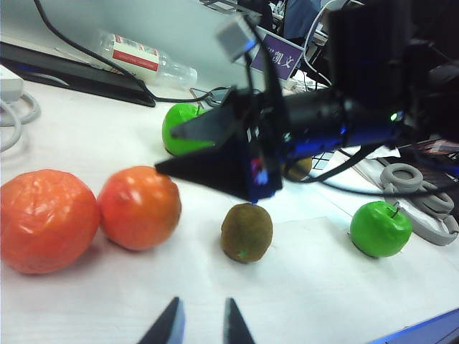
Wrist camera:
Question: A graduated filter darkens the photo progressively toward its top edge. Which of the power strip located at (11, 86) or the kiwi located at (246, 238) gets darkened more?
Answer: the power strip

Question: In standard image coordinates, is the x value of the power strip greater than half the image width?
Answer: no

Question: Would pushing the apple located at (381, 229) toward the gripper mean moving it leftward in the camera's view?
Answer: yes

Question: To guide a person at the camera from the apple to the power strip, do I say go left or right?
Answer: left

